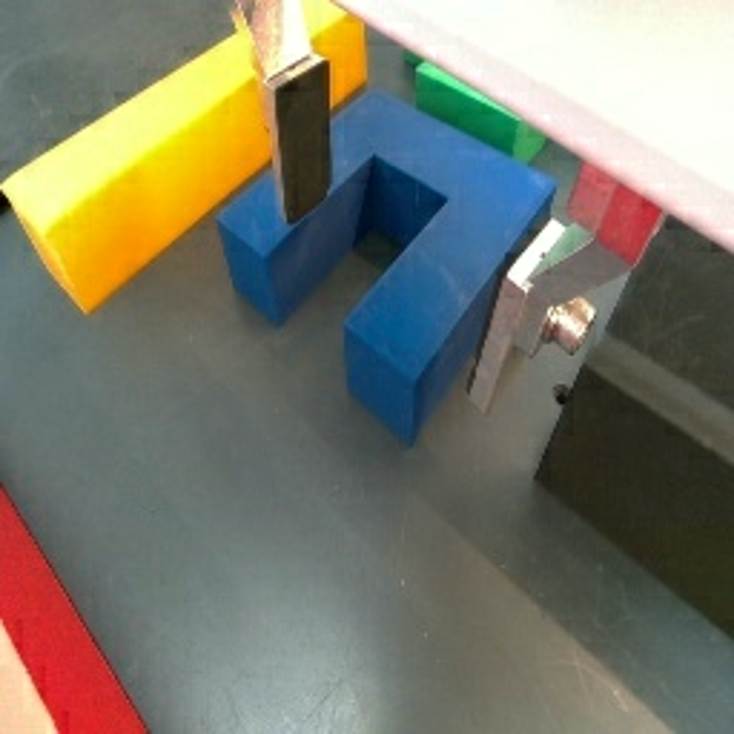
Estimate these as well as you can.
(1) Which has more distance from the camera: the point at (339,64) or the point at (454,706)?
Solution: Seen from the camera, of the point at (454,706) and the point at (339,64) the further one is the point at (339,64).
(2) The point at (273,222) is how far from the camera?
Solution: In camera coordinates, the point at (273,222) has a depth of 7.0 inches.
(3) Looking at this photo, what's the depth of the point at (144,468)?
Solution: From where the picture was taken, the point at (144,468) is about 6.4 inches away.
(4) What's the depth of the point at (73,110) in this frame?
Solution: The camera sees the point at (73,110) at a depth of 9.9 inches.
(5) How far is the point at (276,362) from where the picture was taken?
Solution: The distance from the camera to the point at (276,362) comes out to 7.2 inches.
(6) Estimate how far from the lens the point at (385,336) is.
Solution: The point at (385,336) lies at roughly 5.8 inches from the camera.
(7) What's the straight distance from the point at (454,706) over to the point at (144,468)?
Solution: The vector from the point at (454,706) to the point at (144,468) has a length of 4.7 inches.
